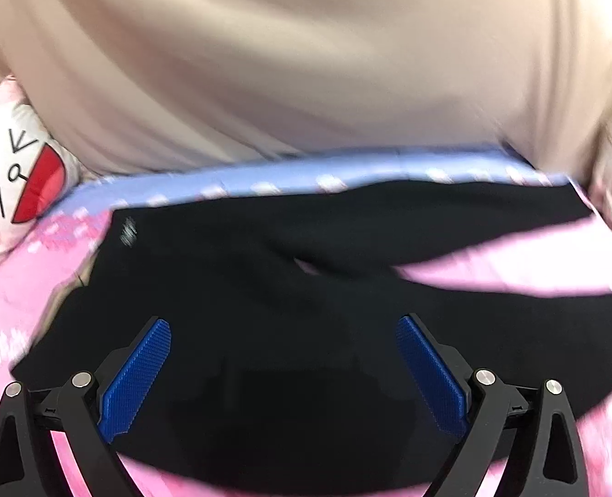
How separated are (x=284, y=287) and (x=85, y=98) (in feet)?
1.609

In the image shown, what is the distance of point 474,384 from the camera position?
0.068m

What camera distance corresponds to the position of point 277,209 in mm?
390

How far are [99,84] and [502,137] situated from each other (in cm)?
75.0

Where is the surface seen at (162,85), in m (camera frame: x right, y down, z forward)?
(-0.214, -0.249, 0.338)

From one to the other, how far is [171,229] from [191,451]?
290mm

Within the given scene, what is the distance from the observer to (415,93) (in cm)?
34.3

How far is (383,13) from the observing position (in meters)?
0.251

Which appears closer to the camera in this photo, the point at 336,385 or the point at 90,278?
the point at 336,385

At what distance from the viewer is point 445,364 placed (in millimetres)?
79

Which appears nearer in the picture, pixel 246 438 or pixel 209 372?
pixel 246 438

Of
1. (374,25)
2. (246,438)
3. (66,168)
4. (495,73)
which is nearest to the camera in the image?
(246,438)

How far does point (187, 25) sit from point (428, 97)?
0.348 m

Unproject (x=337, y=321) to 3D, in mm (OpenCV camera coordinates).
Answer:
(29, 65, 245)

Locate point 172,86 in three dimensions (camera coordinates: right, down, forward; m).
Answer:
(-0.198, -0.244, 0.341)

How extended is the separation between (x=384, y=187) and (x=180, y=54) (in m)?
0.347

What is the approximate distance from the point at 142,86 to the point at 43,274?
0.352 meters

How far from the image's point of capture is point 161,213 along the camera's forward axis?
387mm

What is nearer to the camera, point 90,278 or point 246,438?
point 246,438

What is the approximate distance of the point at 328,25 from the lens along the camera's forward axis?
26.9 centimetres

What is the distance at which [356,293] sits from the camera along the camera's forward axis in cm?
26.3

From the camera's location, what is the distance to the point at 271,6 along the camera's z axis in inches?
9.72

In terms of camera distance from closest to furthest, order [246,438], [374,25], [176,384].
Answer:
[246,438] → [176,384] → [374,25]
